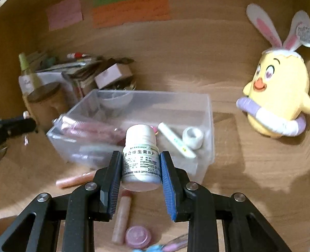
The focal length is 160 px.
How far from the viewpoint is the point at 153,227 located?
0.179 meters

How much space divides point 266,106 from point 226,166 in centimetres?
12.5

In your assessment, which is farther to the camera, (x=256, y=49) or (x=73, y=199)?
(x=256, y=49)

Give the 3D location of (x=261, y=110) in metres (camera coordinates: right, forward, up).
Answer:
(0.182, 0.227, 0.023)

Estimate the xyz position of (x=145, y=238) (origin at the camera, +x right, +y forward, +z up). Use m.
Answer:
(-0.008, 0.155, -0.135)

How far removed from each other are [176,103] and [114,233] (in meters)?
0.249

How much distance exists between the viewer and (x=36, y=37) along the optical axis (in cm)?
37.9

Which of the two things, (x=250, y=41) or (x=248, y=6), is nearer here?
(x=248, y=6)

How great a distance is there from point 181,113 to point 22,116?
28.0cm

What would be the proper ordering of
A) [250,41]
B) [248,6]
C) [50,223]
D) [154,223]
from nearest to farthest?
[50,223]
[154,223]
[248,6]
[250,41]

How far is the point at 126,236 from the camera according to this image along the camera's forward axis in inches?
6.19

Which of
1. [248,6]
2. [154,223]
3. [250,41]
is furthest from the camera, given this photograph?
[250,41]

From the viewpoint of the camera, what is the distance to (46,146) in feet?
1.020

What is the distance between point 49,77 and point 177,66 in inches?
12.59

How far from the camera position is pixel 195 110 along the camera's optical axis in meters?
0.310

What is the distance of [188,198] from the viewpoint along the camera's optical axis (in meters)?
0.075

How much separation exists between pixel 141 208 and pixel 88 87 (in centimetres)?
30.2

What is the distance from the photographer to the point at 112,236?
0.159 metres

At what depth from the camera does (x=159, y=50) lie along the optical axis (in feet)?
1.172

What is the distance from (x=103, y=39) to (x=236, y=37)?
33.7cm

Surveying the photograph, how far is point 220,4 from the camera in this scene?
25.2 cm

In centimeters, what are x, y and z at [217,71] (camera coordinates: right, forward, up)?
(15.5, 35.5, 13.1)
